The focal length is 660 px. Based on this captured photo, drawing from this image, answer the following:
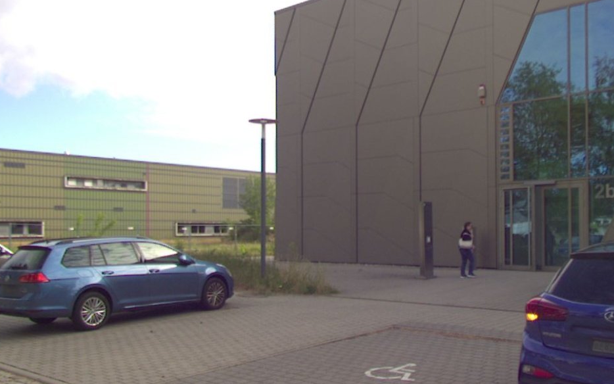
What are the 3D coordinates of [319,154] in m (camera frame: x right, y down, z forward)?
(0.48, -1.35, 24.85)

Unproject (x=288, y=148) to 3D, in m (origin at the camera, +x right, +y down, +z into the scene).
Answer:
(-0.71, -1.63, 25.89)

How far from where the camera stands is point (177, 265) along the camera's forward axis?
12081 millimetres

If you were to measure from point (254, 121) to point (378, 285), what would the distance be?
514 cm

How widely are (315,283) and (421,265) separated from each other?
24.5 ft

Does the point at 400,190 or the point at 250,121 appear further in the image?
the point at 400,190

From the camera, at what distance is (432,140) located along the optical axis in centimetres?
2142

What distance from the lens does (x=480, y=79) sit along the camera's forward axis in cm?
2034

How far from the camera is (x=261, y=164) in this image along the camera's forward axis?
54.7ft

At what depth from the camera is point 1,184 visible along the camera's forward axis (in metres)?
71.5

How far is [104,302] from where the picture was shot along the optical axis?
11.0 meters

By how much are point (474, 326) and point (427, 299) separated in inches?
139

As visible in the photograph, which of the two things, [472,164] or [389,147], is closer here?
[472,164]

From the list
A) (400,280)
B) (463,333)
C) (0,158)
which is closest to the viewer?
(463,333)

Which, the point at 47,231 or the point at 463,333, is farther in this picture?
the point at 47,231

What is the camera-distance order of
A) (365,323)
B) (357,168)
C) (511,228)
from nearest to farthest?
(365,323), (511,228), (357,168)

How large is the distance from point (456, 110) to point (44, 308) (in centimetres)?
1443

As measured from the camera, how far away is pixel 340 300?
13697 millimetres

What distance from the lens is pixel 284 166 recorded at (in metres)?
26.1

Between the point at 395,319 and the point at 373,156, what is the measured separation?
12.6m

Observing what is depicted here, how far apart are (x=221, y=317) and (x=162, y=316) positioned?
1.34 m

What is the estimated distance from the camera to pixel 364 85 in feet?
77.0

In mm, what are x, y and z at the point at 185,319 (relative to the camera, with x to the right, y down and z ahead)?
(-2158, 2207, 11690)
